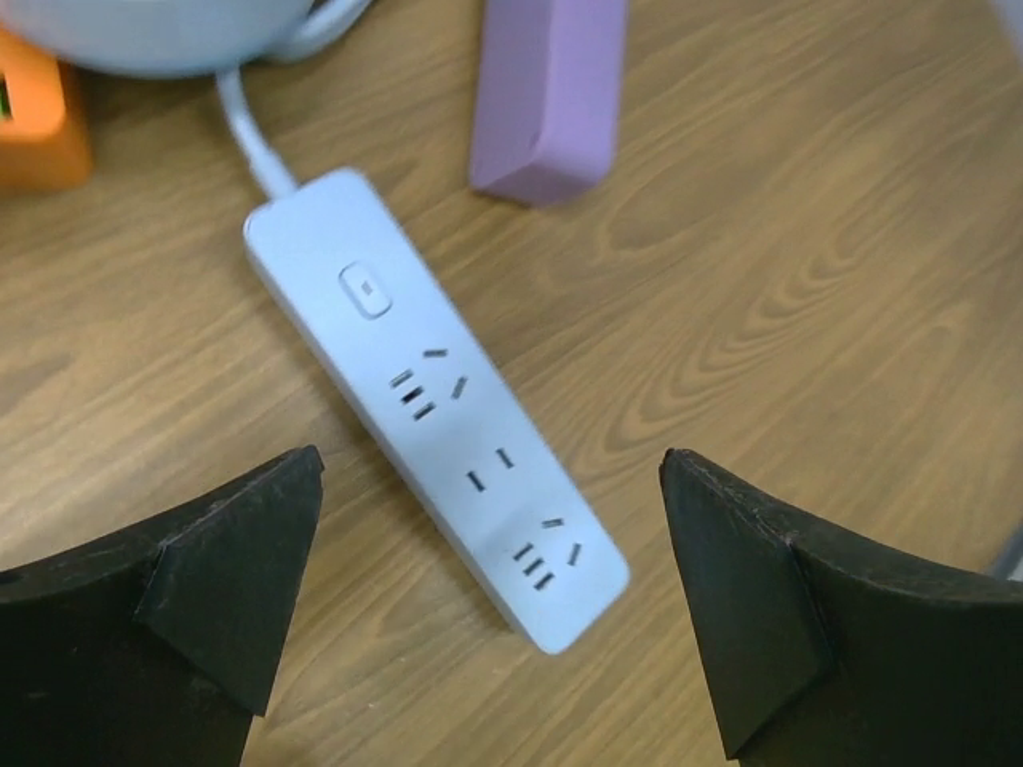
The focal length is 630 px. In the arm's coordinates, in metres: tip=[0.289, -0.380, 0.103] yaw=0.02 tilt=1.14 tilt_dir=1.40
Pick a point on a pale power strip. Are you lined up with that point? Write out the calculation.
Pale power strip: pixel (448, 416)
Going straight down, the gripper lands at: (432, 478)
Error right in the picture ≈ 0.005 m
Error up in the picture ≈ 0.020 m
Picture right, in the arm's axes = (cos(yaw), sin(yaw)) = (cos(0.02), sin(0.02)) = (1.000, 0.020)
Picture up, in the arm's axes = (-sin(yaw), cos(yaw)) = (-0.020, 1.000)
Move = error right × picture right + error up × picture up = 0.005 × (1.000, 0.020) + 0.020 × (-0.020, 1.000) = (0.005, 0.020) m
New position = tip + move = (0.289, -0.380) + (0.005, 0.020) = (0.294, -0.360) m
Distance to move = √(0.005² + 0.020²) = 0.021 m
Lined up (within 0.02 m)? 0.021 ≥ 0.02, so no
